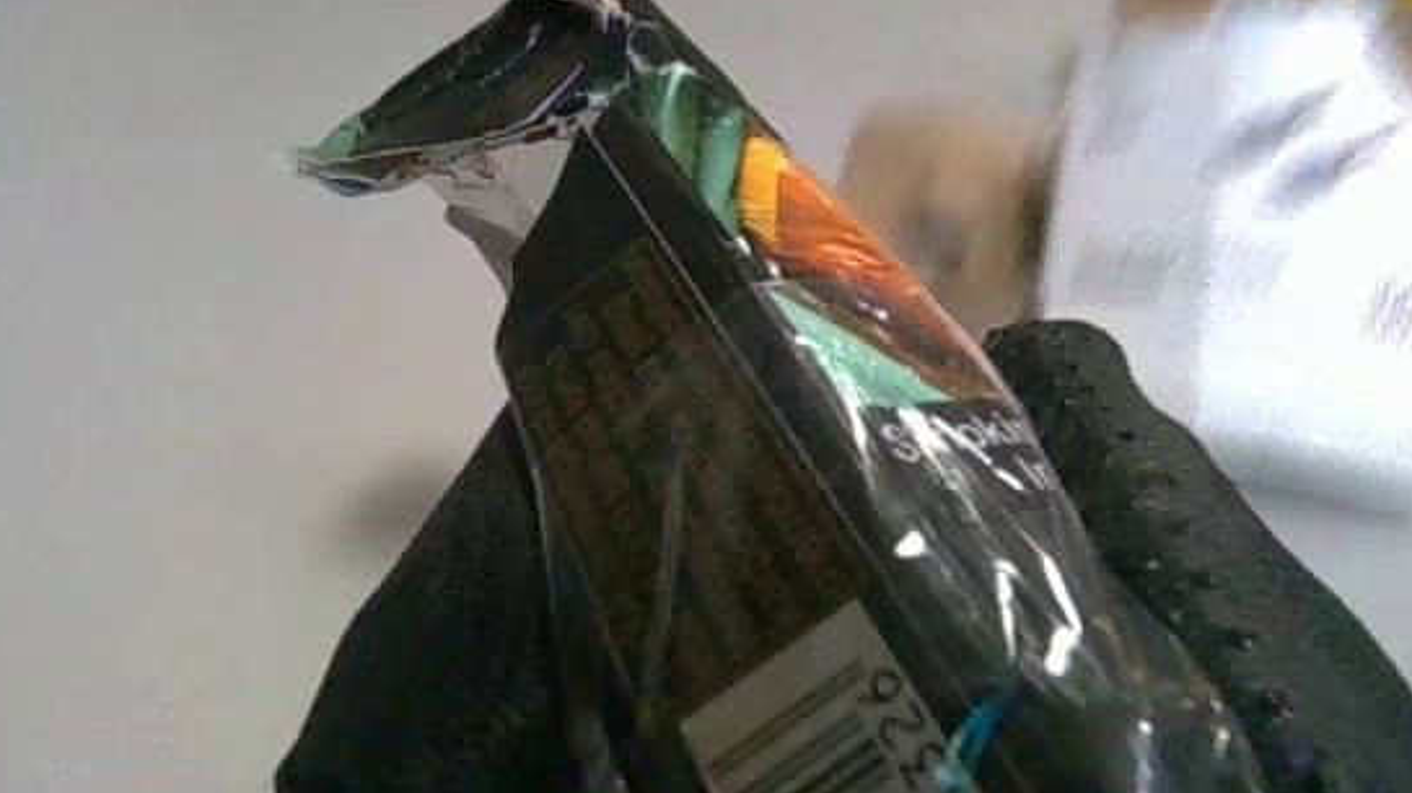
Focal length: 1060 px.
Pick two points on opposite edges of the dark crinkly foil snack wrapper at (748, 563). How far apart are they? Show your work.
Physical span ≈ 3.2 cm
Endpoints: (568, 687), (1003, 388)
Span in the image = √((1003 - 568)² + (687 - 388)²) = 528 px
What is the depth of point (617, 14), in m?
0.076
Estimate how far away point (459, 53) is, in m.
0.085
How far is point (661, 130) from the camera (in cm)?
7.1
